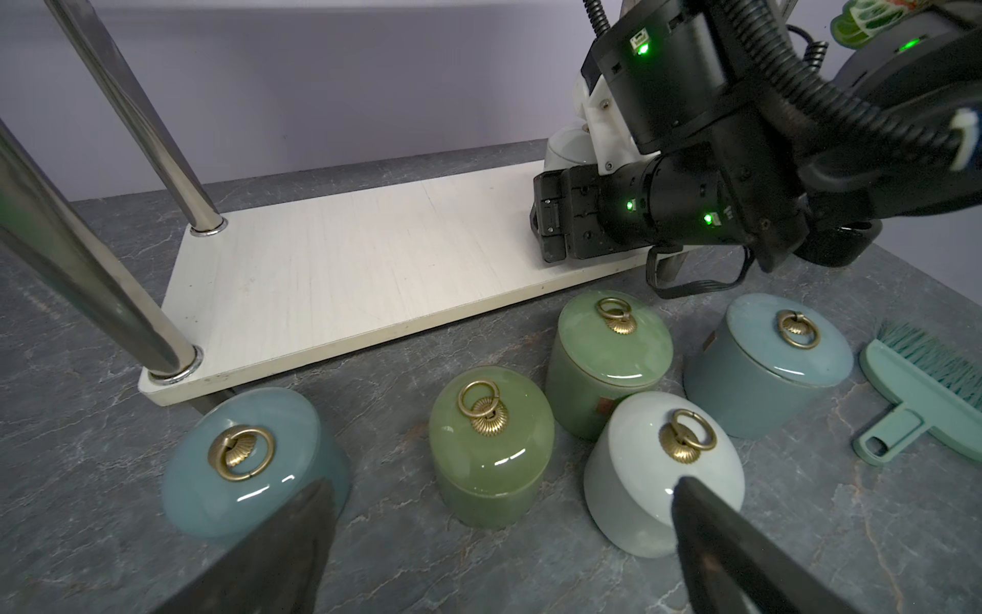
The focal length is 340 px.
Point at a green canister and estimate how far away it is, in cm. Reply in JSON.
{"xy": [492, 429], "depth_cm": 19.0}
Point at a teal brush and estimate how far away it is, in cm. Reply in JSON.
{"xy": [901, 363], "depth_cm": 33.4}
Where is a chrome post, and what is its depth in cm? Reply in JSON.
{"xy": [87, 33], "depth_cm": 22.8}
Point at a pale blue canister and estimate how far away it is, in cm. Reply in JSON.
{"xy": [775, 359], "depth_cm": 23.3}
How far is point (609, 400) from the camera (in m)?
0.233
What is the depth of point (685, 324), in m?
0.367
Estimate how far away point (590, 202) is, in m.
0.251
